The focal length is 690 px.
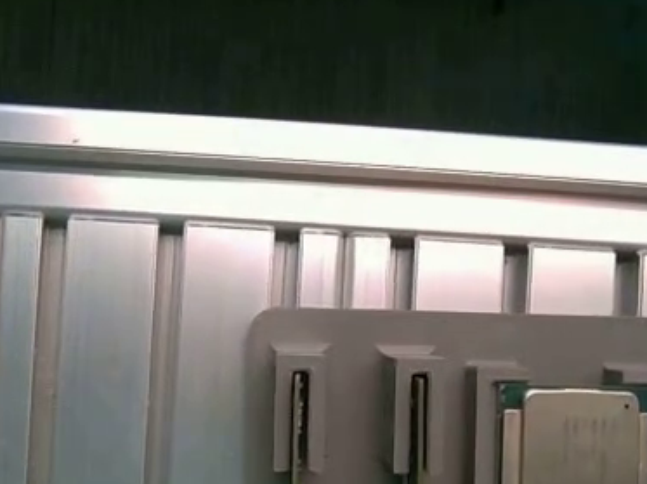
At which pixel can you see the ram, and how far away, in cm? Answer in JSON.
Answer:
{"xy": [300, 434], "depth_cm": 20.3}

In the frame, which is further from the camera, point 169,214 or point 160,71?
point 160,71

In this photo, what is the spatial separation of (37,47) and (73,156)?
0.975 meters

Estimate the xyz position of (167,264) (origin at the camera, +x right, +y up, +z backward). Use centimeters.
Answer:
(-5.4, -0.8, -23.5)

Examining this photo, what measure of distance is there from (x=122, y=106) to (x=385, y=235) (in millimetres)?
946

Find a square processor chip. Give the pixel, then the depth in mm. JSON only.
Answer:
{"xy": [581, 453], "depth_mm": 213}

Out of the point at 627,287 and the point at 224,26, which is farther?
the point at 224,26

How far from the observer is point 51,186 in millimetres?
234

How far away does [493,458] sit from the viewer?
215 millimetres

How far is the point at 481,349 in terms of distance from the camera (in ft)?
0.754

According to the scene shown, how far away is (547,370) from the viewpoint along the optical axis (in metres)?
0.230

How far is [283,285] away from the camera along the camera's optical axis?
238mm

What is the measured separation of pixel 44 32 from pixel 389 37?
1.813 feet

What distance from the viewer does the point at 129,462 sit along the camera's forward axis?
22.4 cm

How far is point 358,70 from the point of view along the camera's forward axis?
114.0 cm

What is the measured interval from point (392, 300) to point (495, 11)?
3.445 ft

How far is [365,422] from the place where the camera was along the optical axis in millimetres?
222

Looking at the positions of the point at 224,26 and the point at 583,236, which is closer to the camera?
the point at 583,236

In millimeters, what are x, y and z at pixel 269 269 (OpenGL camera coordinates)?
(-19, -10, -236)
